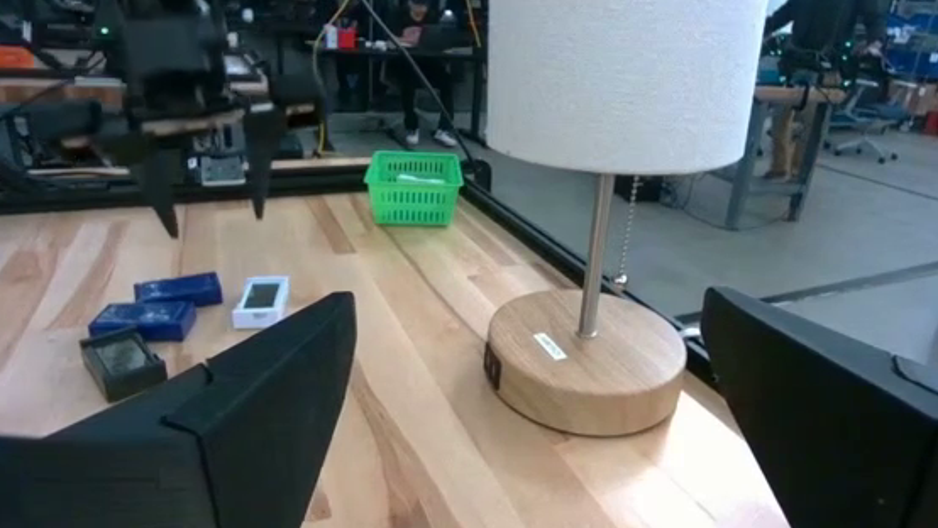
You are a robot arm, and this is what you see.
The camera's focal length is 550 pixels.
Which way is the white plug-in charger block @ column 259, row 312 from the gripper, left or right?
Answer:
left
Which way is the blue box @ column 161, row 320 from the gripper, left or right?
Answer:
left
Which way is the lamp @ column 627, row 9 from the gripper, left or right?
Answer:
right
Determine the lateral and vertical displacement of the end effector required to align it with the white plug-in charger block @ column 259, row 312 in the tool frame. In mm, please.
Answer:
left 189 mm; down 154 mm
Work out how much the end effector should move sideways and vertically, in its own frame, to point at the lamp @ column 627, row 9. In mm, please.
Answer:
right 53 mm; up 62 mm
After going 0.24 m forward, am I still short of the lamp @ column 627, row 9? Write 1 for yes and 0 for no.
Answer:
0
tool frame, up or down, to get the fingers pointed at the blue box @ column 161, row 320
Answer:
down
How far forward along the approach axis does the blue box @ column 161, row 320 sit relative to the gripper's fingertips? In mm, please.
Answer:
about 256 mm
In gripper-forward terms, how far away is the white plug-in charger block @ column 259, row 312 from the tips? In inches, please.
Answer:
about 11.0 in
